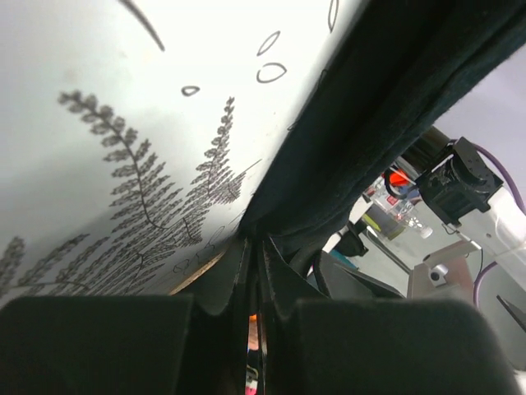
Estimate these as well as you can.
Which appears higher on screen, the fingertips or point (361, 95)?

point (361, 95)

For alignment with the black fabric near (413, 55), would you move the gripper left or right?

right

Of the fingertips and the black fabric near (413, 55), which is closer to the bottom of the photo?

the fingertips

